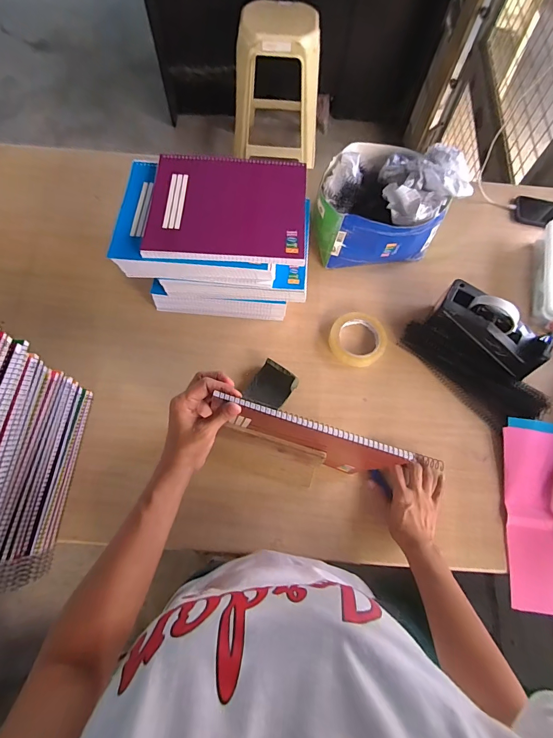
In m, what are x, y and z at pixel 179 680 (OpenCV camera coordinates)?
(-0.058, 0.185, 0.215)

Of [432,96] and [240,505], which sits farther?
[432,96]

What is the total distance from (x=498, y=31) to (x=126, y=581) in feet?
6.906

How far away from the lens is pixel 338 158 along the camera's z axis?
2.384ft

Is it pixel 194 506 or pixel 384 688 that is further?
pixel 194 506

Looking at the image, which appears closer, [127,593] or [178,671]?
[178,671]

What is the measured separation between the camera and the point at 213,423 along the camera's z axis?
1.338 feet

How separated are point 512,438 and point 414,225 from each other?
415 millimetres

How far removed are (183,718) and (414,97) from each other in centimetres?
291.0

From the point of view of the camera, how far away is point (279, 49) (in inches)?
63.41

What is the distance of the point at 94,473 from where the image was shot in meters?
0.628

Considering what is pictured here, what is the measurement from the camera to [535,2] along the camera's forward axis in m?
1.220

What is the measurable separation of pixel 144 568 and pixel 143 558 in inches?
0.43

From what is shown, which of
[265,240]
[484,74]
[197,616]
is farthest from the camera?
[484,74]

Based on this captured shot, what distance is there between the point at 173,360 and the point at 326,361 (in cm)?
29.9

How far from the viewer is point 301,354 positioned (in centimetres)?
69.4

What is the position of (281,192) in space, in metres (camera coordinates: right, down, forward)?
(0.008, -0.291, 0.598)

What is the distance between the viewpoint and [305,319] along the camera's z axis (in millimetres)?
724

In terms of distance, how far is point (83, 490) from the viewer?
2.005 ft

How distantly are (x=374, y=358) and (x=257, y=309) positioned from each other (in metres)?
0.243

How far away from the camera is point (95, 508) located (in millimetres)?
609

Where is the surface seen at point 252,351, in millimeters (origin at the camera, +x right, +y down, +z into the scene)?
(-46, -34, 709)

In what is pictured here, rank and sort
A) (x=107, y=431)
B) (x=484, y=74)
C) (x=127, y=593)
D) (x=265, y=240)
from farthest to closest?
1. (x=484, y=74)
2. (x=107, y=431)
3. (x=265, y=240)
4. (x=127, y=593)
